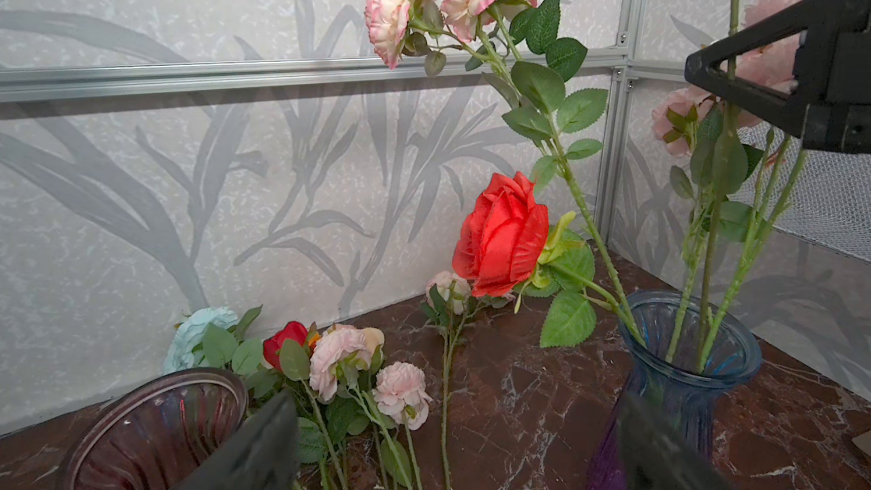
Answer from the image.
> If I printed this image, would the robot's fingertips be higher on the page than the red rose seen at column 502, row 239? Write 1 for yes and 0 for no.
0
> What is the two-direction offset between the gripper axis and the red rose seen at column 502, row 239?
32 millimeters right, then 48 millimeters down
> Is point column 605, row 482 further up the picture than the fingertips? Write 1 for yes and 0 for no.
0
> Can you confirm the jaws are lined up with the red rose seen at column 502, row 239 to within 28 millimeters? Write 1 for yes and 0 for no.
0
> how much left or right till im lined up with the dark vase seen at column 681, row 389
169 millimeters right
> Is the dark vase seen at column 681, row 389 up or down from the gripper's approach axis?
down
